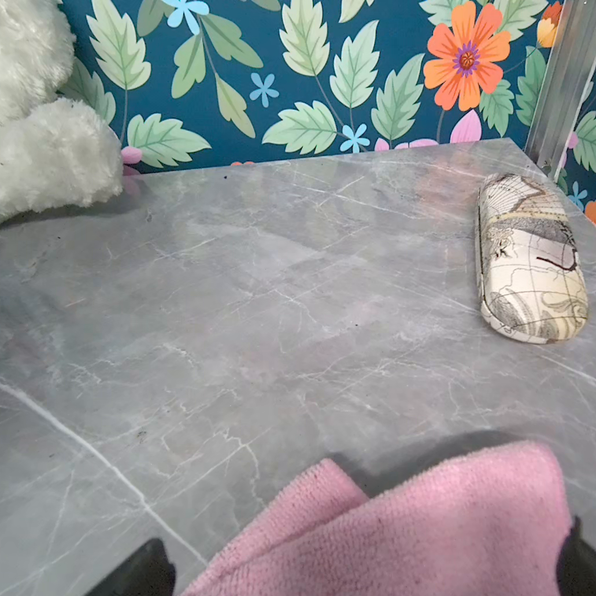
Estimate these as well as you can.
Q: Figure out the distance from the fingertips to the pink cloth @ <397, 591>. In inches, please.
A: Distance is 1.8 inches.
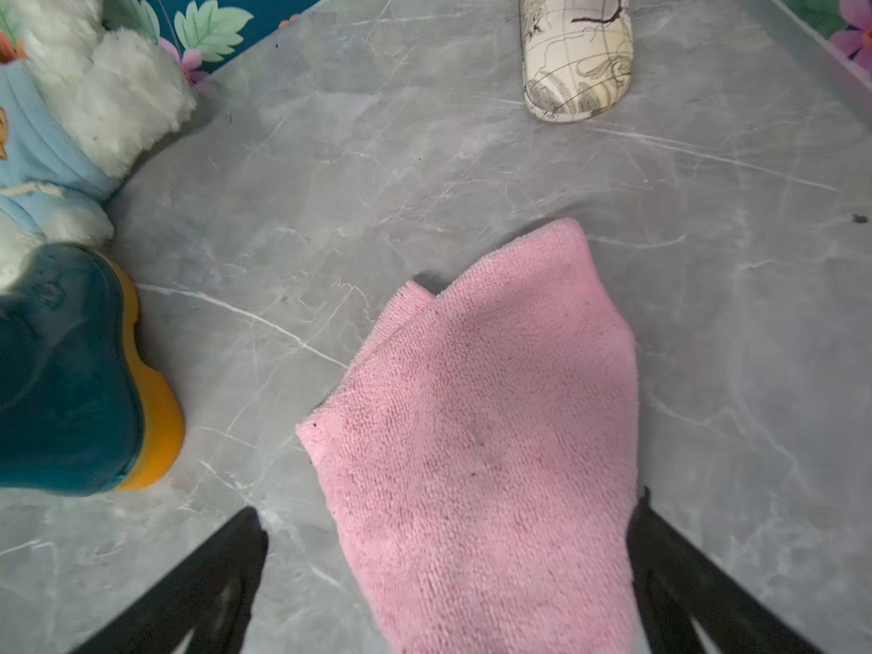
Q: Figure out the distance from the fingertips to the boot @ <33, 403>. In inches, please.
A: Distance is 9.6 inches.
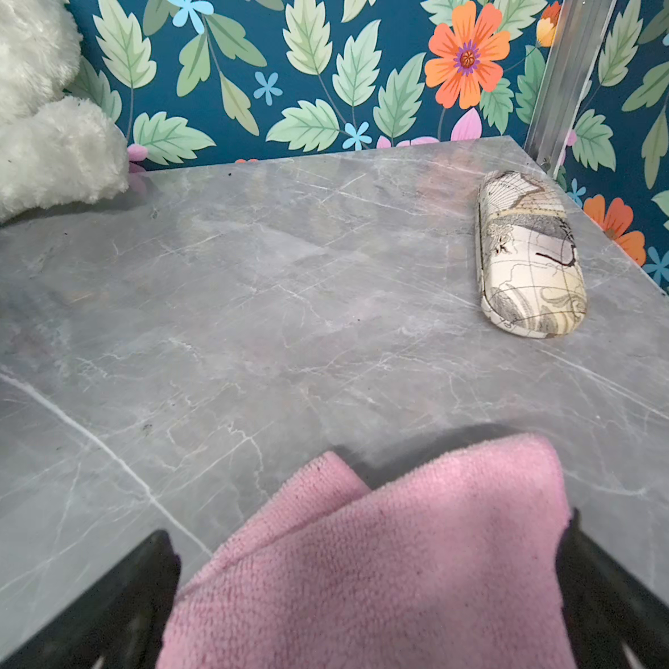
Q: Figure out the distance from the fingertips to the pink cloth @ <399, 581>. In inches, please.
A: Distance is 1.8 inches.
